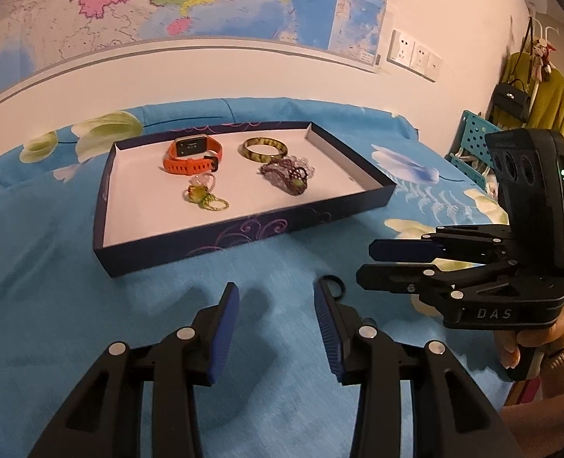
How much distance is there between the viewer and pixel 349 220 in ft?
0.777

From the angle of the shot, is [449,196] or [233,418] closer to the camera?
[233,418]

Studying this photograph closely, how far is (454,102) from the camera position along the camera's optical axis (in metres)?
0.628

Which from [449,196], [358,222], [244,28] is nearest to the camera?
[358,222]

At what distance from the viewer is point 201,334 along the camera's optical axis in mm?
78

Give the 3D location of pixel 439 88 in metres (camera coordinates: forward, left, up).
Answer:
(0.548, -0.517, 0.453)

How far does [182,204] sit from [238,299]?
0.131 meters

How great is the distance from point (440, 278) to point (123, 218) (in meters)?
0.247

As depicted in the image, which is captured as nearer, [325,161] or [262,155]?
[262,155]

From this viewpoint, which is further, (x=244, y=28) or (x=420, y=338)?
(x=244, y=28)

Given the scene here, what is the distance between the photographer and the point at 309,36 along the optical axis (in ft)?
1.074

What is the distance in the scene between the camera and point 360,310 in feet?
0.537

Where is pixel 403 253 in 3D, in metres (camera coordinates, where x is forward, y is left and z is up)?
(0.170, -0.096, -0.019)

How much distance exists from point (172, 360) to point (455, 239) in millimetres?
194

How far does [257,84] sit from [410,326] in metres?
0.416

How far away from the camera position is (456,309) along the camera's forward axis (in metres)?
0.087

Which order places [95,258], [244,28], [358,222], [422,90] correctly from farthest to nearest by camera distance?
1. [422,90]
2. [244,28]
3. [358,222]
4. [95,258]

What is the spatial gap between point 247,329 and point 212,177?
17.0cm

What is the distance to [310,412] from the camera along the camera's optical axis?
10.7cm

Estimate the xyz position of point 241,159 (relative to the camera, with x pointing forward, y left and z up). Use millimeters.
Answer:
(287, 50, 87)

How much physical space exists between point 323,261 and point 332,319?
0.349ft

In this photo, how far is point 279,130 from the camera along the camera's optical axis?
0.338 m

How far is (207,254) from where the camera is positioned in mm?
177
